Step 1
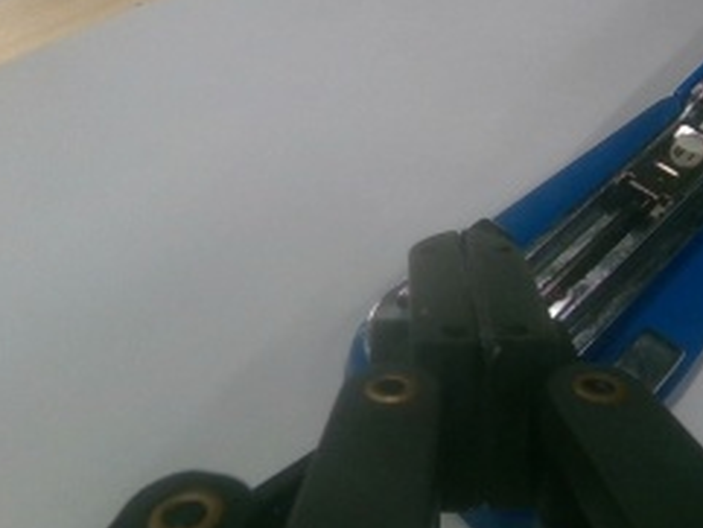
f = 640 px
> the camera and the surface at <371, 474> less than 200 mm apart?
yes
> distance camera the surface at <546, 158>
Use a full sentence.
The depth of the surface at <546, 158> is 183 mm.
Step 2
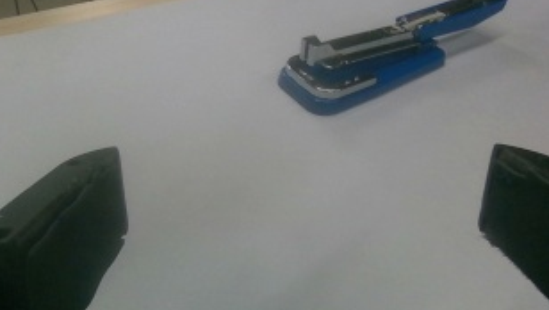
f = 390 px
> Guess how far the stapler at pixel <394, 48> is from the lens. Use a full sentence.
Measured from the camera, the stapler at pixel <394, 48> is 283 mm away.
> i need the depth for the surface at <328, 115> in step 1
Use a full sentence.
The surface at <328, 115> in step 1 is at a depth of 203 mm.
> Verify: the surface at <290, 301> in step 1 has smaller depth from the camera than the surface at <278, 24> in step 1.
yes
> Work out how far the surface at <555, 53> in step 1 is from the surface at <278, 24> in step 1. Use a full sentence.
The straight-line distance between the surface at <555, 53> in step 1 and the surface at <278, 24> in step 1 is 103 mm.
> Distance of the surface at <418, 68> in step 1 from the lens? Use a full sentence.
The estimated depth of the surface at <418, 68> in step 1 from the camera is 215 mm.
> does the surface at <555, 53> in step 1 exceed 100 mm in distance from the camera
yes
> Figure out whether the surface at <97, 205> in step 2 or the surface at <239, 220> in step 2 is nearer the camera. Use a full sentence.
Of the surface at <239, 220> in step 2 and the surface at <97, 205> in step 2, the one in front from the camera's view is the surface at <97, 205> in step 2.
